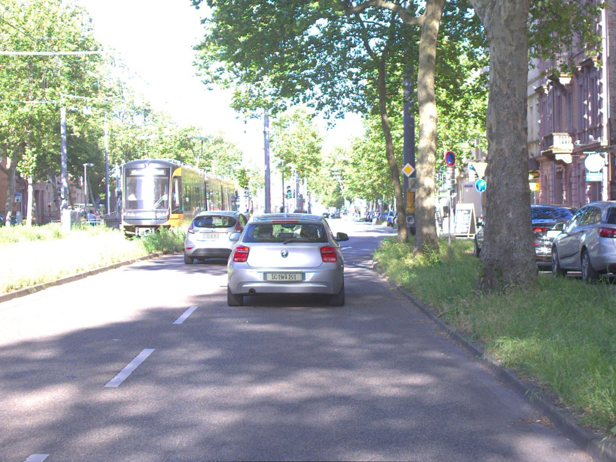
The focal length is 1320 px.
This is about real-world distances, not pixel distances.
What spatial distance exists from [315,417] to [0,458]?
2.61 meters

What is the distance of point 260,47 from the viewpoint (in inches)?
1541

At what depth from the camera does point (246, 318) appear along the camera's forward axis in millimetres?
18599

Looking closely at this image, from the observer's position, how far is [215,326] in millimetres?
17232

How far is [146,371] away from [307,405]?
2.61m

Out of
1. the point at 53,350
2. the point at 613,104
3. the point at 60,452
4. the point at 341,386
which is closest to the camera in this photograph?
the point at 60,452

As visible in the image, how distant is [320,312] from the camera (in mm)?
19421

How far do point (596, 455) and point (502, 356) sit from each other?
457cm

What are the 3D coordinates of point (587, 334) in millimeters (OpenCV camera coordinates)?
(2753, 1013, 12985)

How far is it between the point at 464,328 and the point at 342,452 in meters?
7.36

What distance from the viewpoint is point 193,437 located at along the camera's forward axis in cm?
884

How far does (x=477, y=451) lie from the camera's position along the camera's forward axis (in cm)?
850

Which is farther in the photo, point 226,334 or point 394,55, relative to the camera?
point 394,55

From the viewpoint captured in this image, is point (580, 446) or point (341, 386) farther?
point (341, 386)

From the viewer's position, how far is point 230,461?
8.01m

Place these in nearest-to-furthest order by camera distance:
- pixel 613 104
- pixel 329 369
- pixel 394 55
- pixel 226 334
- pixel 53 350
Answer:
pixel 329 369 < pixel 53 350 < pixel 226 334 < pixel 394 55 < pixel 613 104

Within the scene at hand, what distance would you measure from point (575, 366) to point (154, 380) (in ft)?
12.1

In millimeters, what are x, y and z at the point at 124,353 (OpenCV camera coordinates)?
(-1955, 1296, 14059)

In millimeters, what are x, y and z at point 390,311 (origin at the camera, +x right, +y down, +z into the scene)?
(1232, 1191, 19693)

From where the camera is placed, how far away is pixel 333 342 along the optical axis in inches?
597

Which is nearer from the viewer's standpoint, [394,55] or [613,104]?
[394,55]

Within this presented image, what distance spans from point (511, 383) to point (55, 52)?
5233 cm

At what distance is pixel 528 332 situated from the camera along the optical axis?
1342cm
